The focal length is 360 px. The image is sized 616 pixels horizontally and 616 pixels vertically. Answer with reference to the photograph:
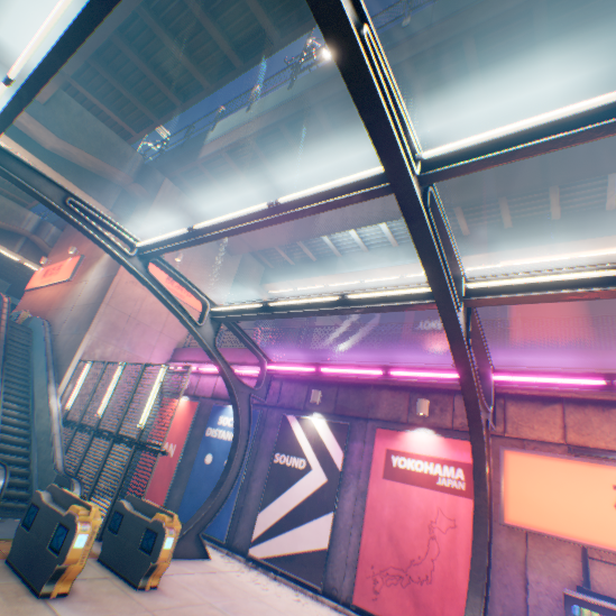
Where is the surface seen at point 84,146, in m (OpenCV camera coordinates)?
(-10.03, -7.23, 15.62)

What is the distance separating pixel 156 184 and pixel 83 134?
12.5ft

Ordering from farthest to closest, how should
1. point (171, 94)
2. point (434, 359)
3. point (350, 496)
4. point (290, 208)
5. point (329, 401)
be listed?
point (171, 94) > point (329, 401) > point (434, 359) > point (350, 496) > point (290, 208)

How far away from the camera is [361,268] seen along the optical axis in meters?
20.5

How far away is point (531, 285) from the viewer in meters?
6.50

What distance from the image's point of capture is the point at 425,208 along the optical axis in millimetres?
5235

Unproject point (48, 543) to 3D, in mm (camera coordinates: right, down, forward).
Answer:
(-4564, 4141, 6036)

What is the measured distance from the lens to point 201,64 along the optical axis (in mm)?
13382

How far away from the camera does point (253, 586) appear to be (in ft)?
29.4

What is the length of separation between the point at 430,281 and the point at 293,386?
27.3ft

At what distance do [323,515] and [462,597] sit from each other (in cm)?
374

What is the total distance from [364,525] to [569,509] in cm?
464

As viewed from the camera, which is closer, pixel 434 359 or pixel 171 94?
pixel 434 359

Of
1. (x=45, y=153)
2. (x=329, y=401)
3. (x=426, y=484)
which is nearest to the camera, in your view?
(x=426, y=484)

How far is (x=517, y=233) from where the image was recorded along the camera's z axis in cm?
1662

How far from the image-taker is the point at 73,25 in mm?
4045

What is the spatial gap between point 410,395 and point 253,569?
688 centimetres

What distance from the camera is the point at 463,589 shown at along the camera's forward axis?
7978 mm

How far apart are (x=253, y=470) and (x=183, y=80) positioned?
1525cm

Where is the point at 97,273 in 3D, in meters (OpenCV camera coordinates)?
(-10.72, -1.76, 17.65)

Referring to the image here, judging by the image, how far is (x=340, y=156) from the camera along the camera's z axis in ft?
50.6

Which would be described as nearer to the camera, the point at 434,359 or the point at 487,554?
the point at 487,554

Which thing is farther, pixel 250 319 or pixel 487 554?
pixel 250 319
